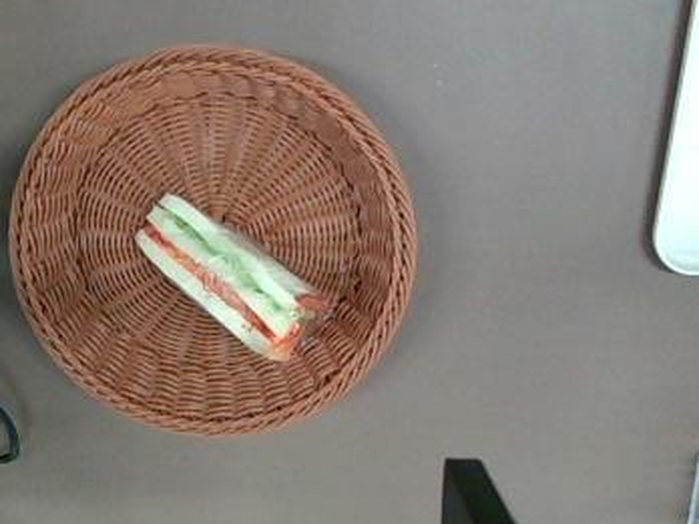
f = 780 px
Does the round woven basket at (95,149) fit in 10 centimeters of space side to side? Return JSON.
Answer: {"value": false}
Looking at this photo, what's the depth of the round woven basket at (95,149), in cm? Return JSON.
Answer: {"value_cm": 57.8}
